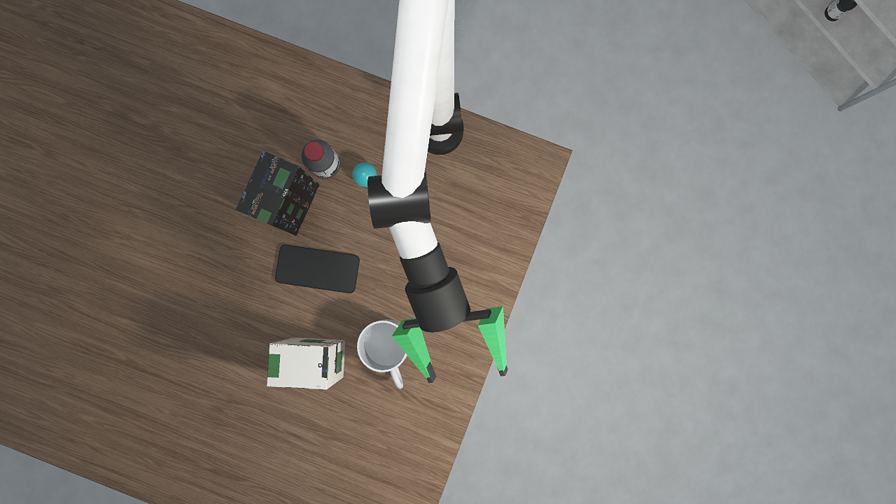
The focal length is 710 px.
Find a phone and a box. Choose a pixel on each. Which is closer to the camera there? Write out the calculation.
Phone: at (317, 269), depth ~ 126.0 cm
Box: at (306, 362), depth ~ 108.5 cm
Depths: 108.5 < 126.0
Closer to the camera: box
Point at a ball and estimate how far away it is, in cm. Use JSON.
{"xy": [362, 173], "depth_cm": 123.6}
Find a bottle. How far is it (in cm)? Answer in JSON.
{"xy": [320, 159], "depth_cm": 118.0}
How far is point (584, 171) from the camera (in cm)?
205.5
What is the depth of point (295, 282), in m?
1.258
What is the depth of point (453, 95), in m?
1.058
